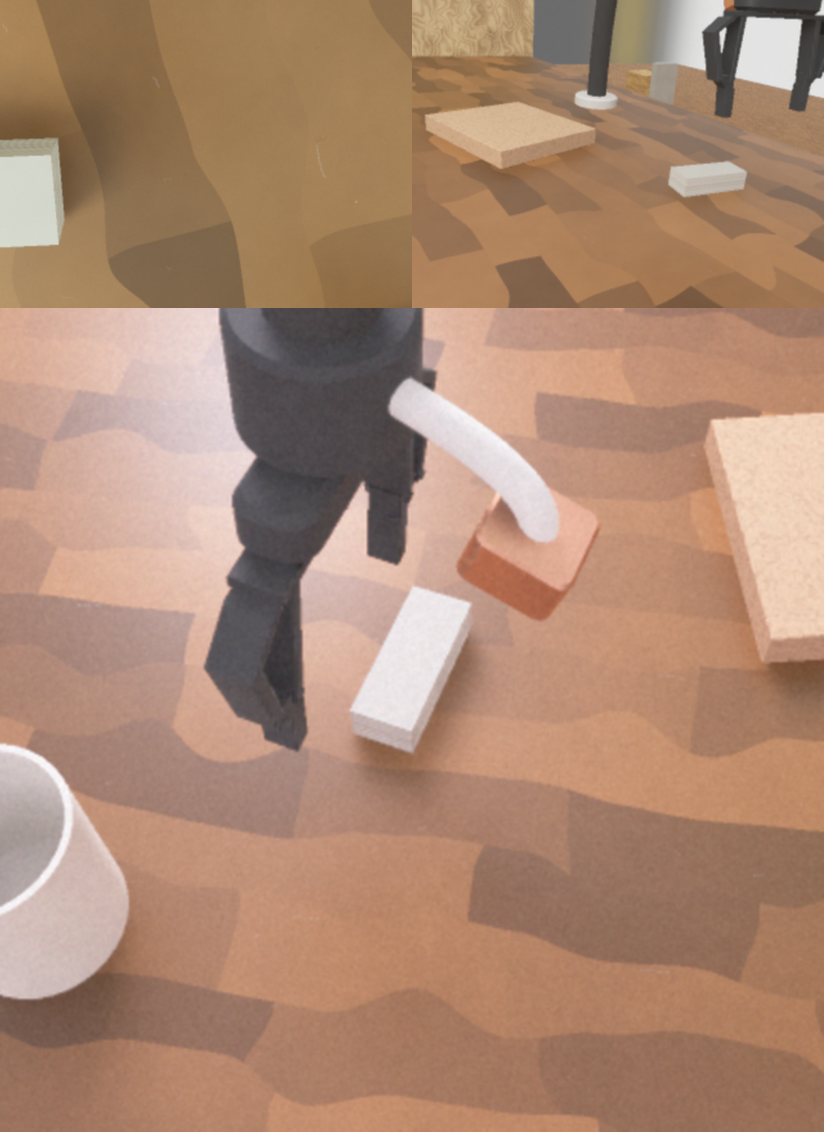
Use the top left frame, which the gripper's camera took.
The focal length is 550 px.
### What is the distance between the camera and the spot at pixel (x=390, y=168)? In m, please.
It's roughly 0.239 meters from the lens.

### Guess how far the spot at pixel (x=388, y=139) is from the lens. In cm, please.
23.5 centimeters.

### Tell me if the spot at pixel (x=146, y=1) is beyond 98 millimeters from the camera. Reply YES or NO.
YES

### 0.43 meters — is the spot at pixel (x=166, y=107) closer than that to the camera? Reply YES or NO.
YES

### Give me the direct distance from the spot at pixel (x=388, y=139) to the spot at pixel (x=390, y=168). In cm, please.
My estimate is 1.3 centimeters.

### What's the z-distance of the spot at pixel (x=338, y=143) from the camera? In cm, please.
Roughly 23.2 centimeters from the viewpoint.

